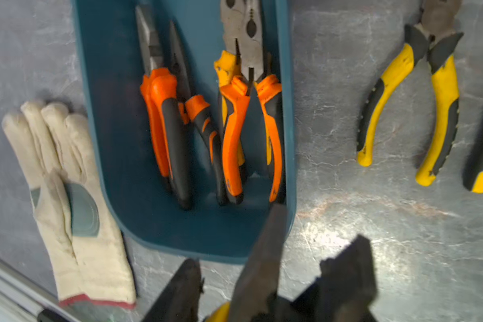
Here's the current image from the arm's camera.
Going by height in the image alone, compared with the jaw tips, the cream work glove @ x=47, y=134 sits higher.
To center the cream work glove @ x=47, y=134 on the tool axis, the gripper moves 0.25 meters left and 0.06 meters down.
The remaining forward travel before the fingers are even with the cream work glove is 0.21 meters.
